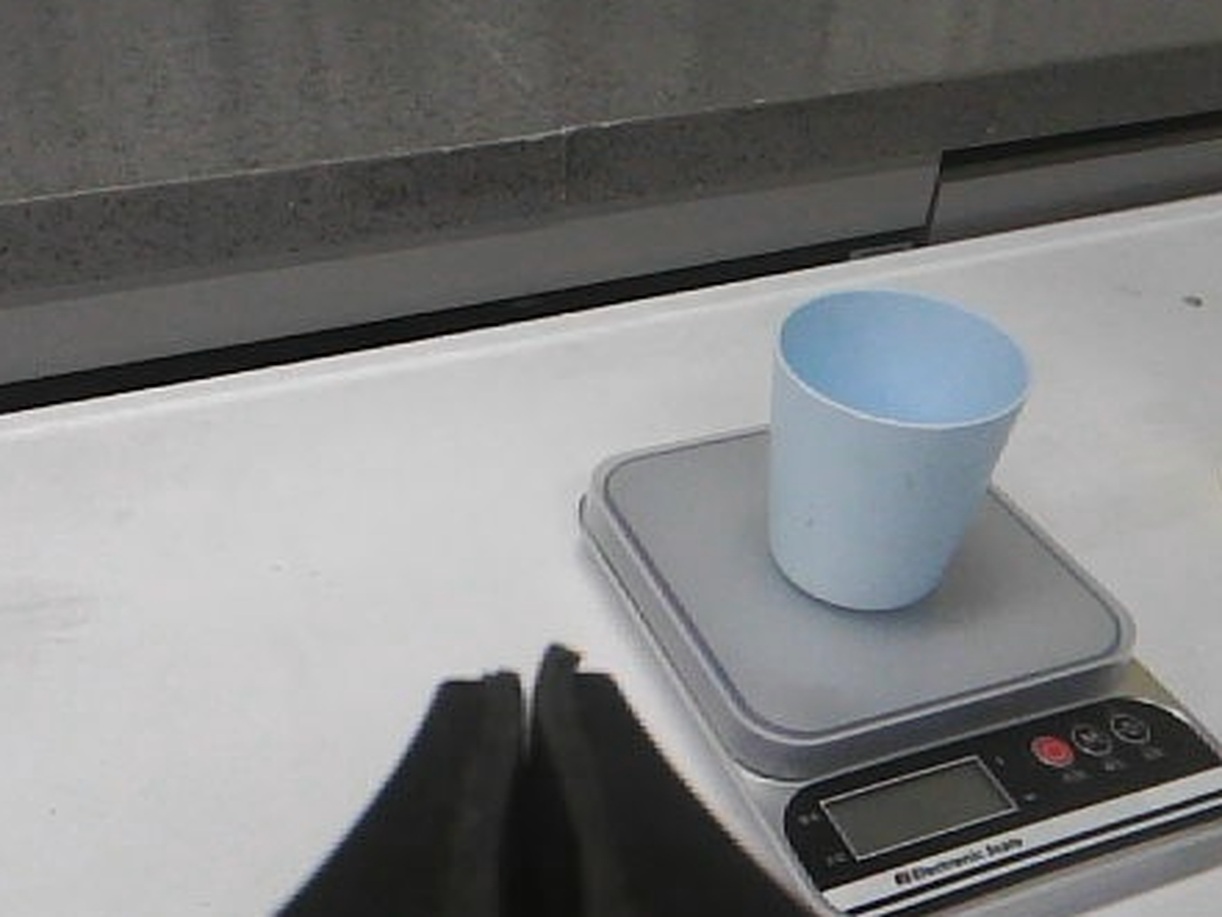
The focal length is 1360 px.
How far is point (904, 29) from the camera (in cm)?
70.3
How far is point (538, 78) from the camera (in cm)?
63.2
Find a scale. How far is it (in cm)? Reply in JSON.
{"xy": [968, 774], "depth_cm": 40.7}
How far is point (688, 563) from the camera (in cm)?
45.6
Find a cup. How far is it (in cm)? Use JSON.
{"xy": [899, 386], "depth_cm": 44.0}
